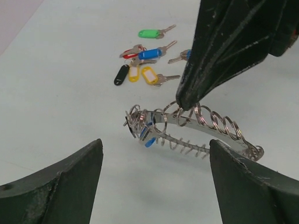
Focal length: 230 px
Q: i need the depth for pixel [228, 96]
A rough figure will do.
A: ~392 millimeters
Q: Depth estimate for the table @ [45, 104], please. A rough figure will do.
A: ~478 millimeters
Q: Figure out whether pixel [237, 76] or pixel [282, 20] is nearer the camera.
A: Pixel [282, 20]
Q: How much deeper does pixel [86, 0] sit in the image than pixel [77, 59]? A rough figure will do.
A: ~97 millimeters
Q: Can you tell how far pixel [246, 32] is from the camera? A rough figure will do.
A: ~154 millimeters
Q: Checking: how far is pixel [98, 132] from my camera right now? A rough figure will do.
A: ~418 millimeters
